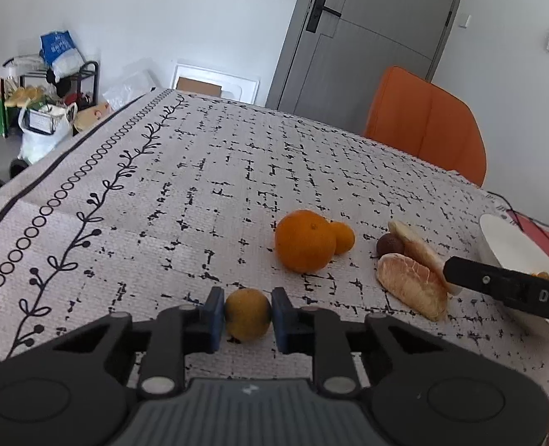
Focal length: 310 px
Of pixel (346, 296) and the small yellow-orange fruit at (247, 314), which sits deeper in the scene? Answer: pixel (346, 296)
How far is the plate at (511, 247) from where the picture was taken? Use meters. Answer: 0.340m
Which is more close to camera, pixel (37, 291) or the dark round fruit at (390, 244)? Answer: pixel (37, 291)
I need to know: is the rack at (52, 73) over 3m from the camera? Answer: no
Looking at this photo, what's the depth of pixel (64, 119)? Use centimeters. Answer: 119.5cm
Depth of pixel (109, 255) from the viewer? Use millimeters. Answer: 169mm
